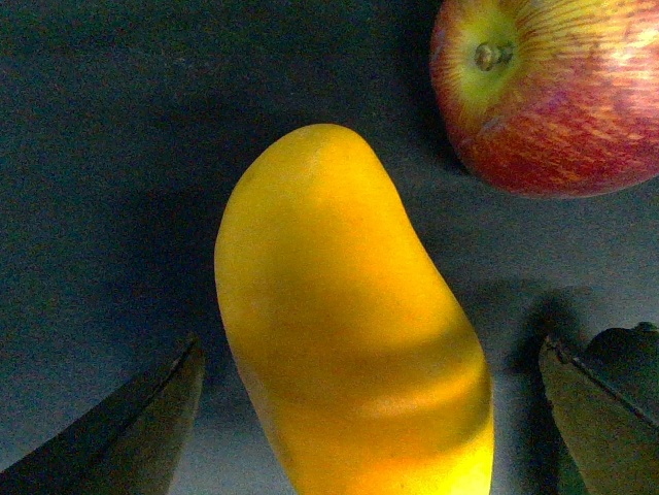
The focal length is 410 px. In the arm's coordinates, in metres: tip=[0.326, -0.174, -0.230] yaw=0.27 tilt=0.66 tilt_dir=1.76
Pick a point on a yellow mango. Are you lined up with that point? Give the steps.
Yellow mango: pixel (350, 330)
Going straight down, the gripper lands at: (362, 344)
Error right in the picture ≈ -0.004 m
Error up in the picture ≈ 0.004 m
Picture right, in the arm's axes = (cos(yaw), sin(yaw)) = (cos(0.27), sin(0.27)) = (0.964, 0.267)
Picture up, in the arm's axes = (-sin(yaw), cos(yaw)) = (-0.267, 0.964)
Move = error right * picture right + error up * picture up = -0.004 * (0.964, 0.267) + 0.004 * (-0.267, 0.964) = (-0.005, 0.003) m
Target = tip + move = (0.326, -0.174) + (-0.005, 0.003) = (0.321, -0.171) m
Length of the move = sqrt((-0.005)^2 + 0.003^2) = 0.006 m
Lined up (within 0.02 m)? 0.006 < 0.02, so yes
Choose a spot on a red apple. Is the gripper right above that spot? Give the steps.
Red apple: pixel (556, 93)
Going straight down, the gripper lands at: (362, 344)
Error right in the picture ≈ 0.037 m
Error up in the picture ≈ 0.053 m
Picture right, in the arm's axes = (cos(yaw), sin(yaw)) = (cos(0.27), sin(0.27)) = (0.964, 0.267)
Picture up, in the arm's axes = (-sin(yaw), cos(yaw)) = (-0.267, 0.964)
Move = error right * picture right + error up * picture up = 0.037 * (0.964, 0.267) + 0.053 * (-0.267, 0.964) = (0.022, 0.061) m
Target = tip + move = (0.326, -0.174) + (0.022, 0.061) = (0.348, -0.113) m
Length of the move = sqrt(0.022^2 + 0.061^2) = 0.065 m
Lined up (within 0.02 m)? 0.065 >= 0.02, so no
